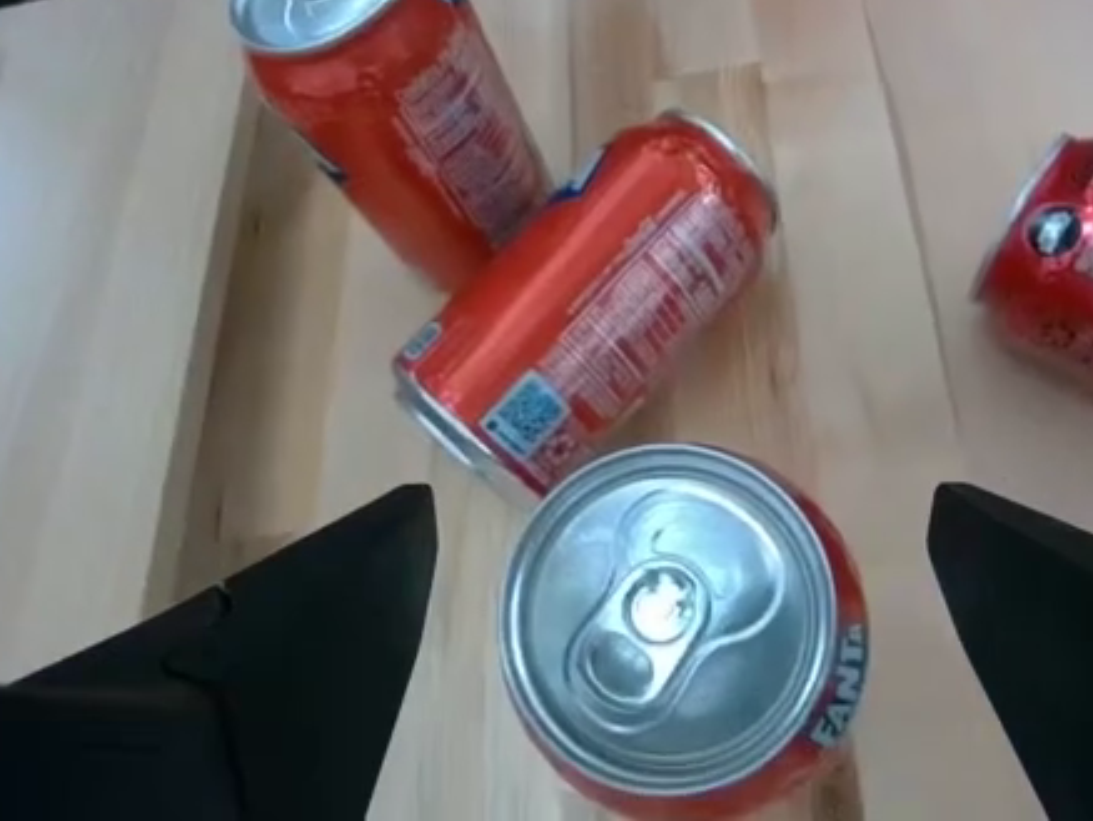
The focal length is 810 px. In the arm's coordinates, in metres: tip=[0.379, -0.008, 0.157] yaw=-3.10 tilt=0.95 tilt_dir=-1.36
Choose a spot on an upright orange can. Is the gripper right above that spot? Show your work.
Upright orange can: at (675, 635)
Going straight down, the gripper lands at: (710, 589)
Gap right in the image: about -0.006 m
Gap up in the image: about -0.007 m
Image right, in the arm's axes = (cos(yaw), sin(yaw)) = (cos(-3.10), sin(-3.10)) = (-0.999, -0.042)
Image up, in the arm's axes = (-sin(yaw), cos(yaw)) = (0.042, -0.999)
Move = gap right * image right + gap up * image up = -0.006 * (-0.999, -0.042) + (-0.007) * (0.042, -0.999) = (0.006, 0.007) m
Target = tip + move = (0.379, -0.008) + (0.006, 0.007) = (0.385, -0.001) m
Length of the move = sqrt(0.006^2 + 0.007^2) = 0.009 m
Lined up (within 0.02 m)? 0.009 < 0.02, so yes
